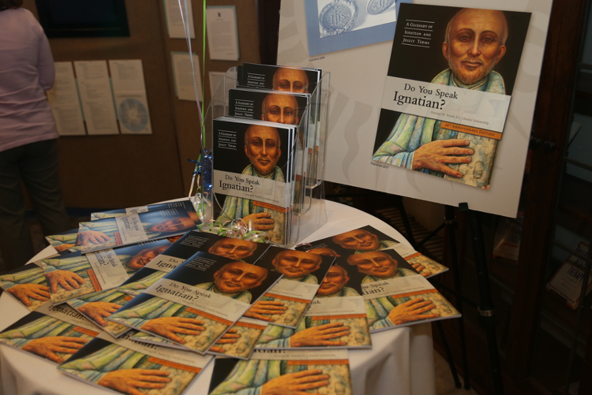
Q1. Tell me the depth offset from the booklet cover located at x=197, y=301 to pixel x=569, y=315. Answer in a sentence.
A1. Pixel x=569, y=315 is 33.0 cm farther back.

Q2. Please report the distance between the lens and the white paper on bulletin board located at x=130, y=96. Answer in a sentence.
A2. Its depth is about 217.3 cm.

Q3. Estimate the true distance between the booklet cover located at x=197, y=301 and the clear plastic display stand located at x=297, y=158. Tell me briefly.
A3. Looks like 29.5 cm.

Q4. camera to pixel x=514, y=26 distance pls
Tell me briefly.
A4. 93.4 cm or so.

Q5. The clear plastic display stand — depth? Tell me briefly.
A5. Roughly 96.3 cm from the viewpoint.

